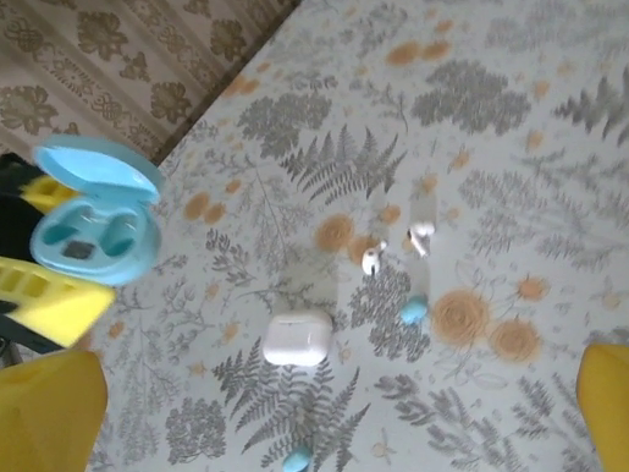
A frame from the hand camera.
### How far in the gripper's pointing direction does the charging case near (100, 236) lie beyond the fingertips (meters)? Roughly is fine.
0.12

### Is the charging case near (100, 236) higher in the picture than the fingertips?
yes

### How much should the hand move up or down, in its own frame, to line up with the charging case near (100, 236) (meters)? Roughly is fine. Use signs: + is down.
0.04

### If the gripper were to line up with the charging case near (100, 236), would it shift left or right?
left

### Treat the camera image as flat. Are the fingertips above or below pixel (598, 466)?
above

